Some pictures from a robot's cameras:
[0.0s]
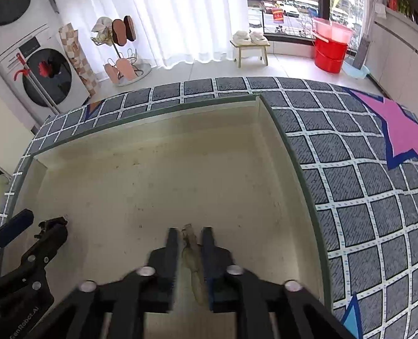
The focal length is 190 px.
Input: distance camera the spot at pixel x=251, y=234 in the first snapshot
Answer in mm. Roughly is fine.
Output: 128 mm.
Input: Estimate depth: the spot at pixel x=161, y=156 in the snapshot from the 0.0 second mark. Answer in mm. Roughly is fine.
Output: 175 mm.
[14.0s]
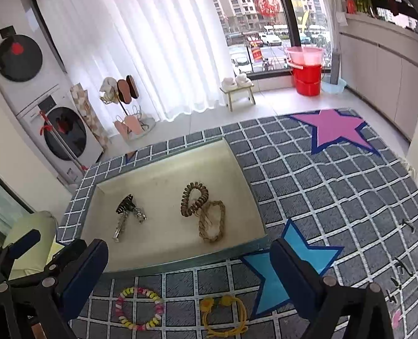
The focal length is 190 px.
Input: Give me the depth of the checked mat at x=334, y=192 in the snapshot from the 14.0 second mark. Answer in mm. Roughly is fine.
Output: 243 mm.
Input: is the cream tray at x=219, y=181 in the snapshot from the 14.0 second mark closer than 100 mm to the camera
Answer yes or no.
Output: No.
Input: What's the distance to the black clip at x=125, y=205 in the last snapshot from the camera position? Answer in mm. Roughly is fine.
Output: 309 mm.
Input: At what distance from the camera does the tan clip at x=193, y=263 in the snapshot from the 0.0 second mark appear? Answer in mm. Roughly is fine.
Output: 117 mm.
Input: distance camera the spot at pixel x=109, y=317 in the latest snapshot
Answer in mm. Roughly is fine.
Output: 179 mm.
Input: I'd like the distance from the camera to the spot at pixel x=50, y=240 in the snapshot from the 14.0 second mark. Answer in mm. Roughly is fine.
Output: 447 mm.
